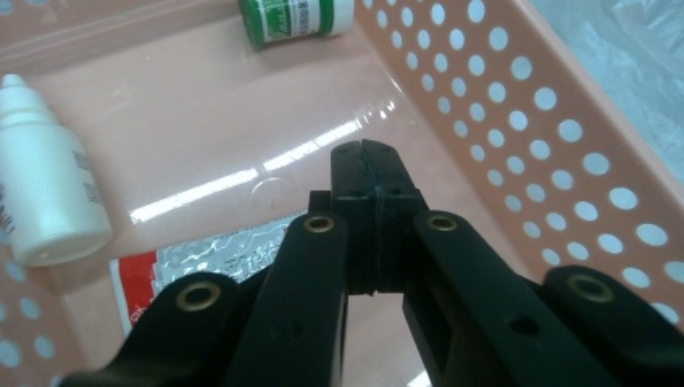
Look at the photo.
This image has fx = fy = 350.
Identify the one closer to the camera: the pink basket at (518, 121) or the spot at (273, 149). pink basket at (518, 121)
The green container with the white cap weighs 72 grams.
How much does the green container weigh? 72 grams
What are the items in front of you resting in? A pinkish plastic basket
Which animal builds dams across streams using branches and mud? Beavers build dams out of branches and mud.
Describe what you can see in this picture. A black gripper reaches over a pinkish plastic basket with round holes in its sides, holding a white bottle, a green container with a white cap, and a silver and red packet.
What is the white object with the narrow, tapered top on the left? It is a white plastic bottle.
